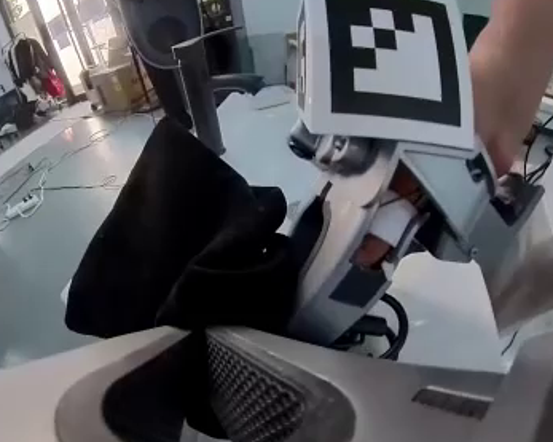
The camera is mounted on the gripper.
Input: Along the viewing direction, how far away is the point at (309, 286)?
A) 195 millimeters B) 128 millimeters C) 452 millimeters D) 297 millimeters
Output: B
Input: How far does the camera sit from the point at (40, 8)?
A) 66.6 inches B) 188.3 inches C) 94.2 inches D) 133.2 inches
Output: A
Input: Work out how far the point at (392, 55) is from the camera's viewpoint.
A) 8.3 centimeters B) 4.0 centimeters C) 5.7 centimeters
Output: A
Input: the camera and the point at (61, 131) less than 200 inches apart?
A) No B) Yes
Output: B
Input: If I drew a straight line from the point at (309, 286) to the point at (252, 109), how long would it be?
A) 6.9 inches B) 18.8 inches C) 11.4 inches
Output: B
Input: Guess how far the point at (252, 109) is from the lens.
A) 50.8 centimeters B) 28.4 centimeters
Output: A
